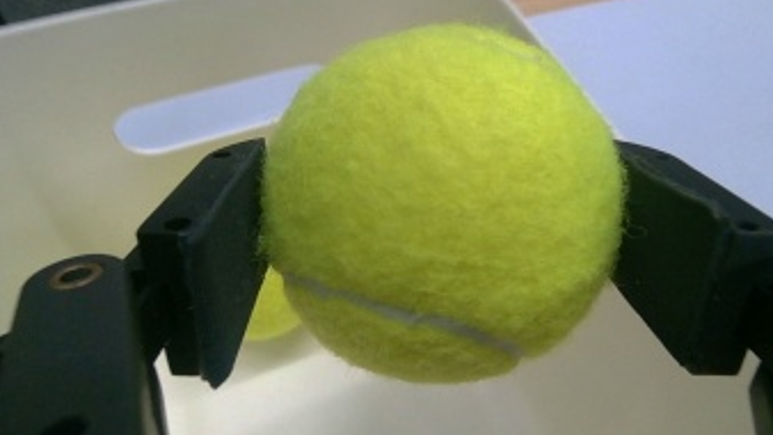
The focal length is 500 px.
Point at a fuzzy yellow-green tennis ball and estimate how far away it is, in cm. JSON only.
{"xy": [444, 177], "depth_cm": 8.2}
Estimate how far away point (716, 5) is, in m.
0.39
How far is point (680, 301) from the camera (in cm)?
8.6
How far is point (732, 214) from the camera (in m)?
0.08
